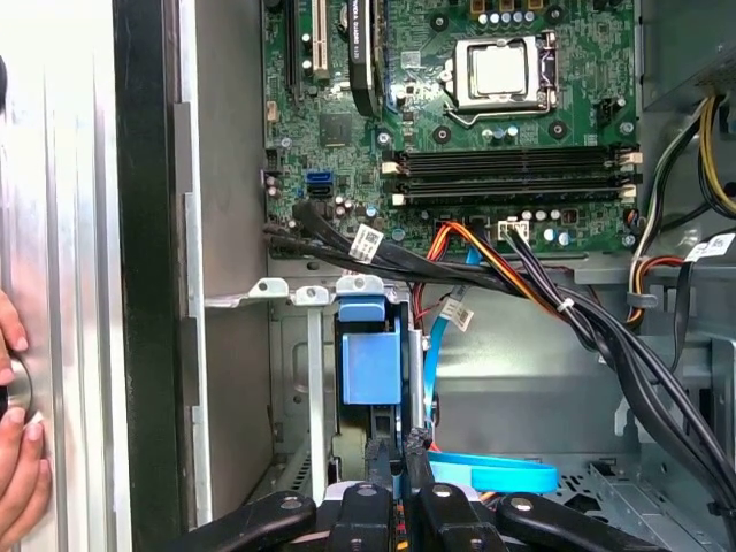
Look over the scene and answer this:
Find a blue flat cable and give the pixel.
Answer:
[493, 472]

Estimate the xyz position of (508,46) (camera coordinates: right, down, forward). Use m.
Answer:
(0.092, -0.153, 0.295)

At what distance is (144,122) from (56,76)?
26.3 cm

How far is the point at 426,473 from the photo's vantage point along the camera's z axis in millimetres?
131

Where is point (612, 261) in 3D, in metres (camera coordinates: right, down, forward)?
(0.163, -0.013, 0.302)

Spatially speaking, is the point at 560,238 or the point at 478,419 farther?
the point at 478,419

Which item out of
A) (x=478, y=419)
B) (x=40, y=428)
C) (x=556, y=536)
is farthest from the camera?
(x=40, y=428)

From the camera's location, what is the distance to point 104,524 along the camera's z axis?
13.50 inches

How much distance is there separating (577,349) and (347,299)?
0.216 meters

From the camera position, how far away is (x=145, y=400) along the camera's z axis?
157mm

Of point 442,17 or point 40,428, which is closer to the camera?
point 442,17

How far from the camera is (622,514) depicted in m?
0.254

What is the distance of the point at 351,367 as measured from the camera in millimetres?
168

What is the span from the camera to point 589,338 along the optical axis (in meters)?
0.240

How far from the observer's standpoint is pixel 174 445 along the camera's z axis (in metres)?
0.156

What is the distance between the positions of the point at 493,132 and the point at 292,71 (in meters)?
0.140

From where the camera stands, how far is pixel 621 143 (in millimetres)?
281

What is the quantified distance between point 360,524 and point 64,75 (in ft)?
1.285
